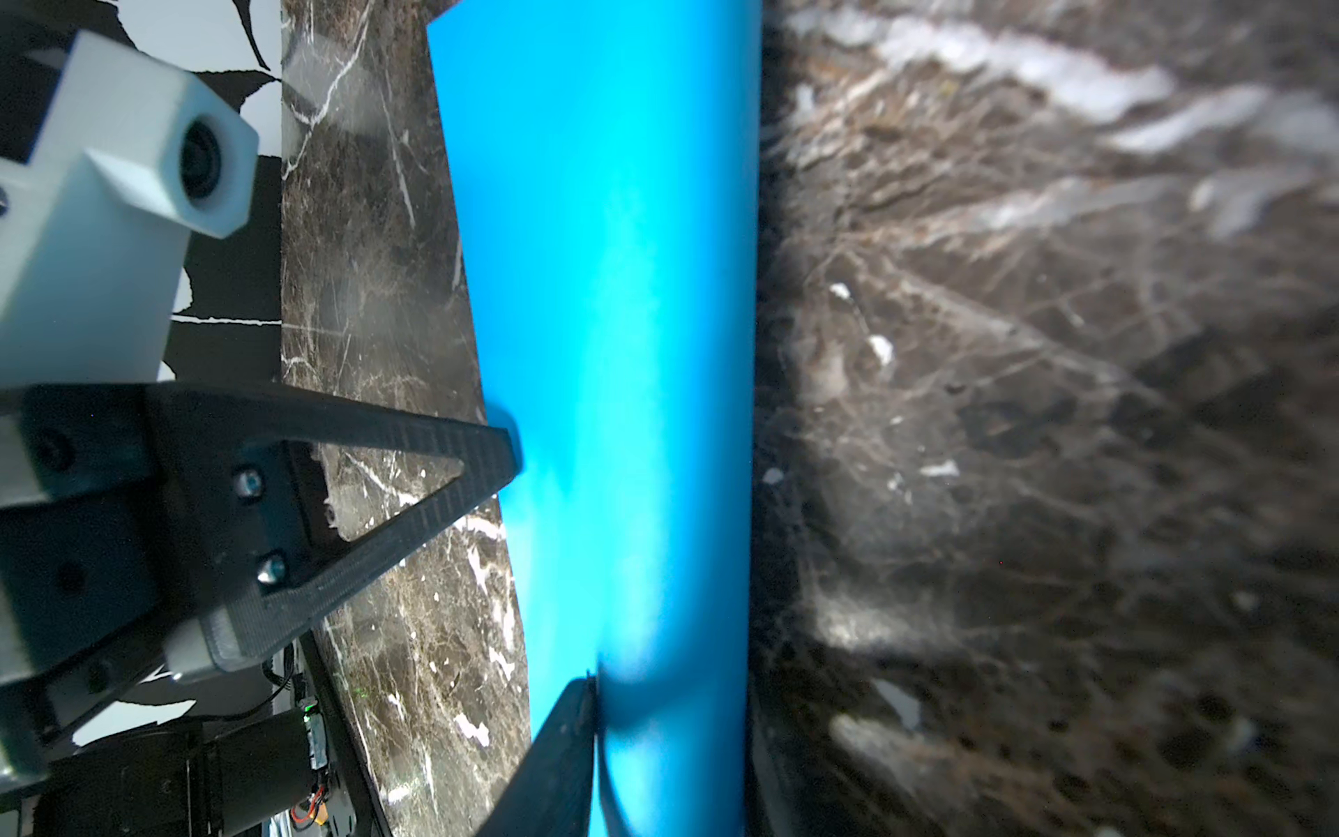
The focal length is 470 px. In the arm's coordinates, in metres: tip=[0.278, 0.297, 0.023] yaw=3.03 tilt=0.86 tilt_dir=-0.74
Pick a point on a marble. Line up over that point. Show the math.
Marble: pixel (420, 646)
Where the gripper would land: (664, 696)
Offset right in the picture ~ -0.177 m
Offset up in the picture ~ -0.049 m, after correcting for the viewing angle (in raw pixels, the point is above the landing spot)
Picture right, in the arm's axes = (cos(yaw), sin(yaw)) = (cos(3.03), sin(3.03)) = (-0.994, 0.111)
Picture up, in the arm's axes = (-sin(yaw), cos(yaw)) = (-0.111, -0.994)
Move = offset right * picture right + offset up * picture up = -0.177 * (-0.994, 0.111) + (-0.049) * (-0.111, -0.994) = (0.181, 0.029) m
New position = tip + move = (0.278, 0.297) + (0.181, 0.029) = (0.459, 0.326) m
Length of the move = sqrt(0.181**2 + 0.029**2) = 0.183 m
Lined up before moving (within 0.02 m)? 0.183 >= 0.02, so no
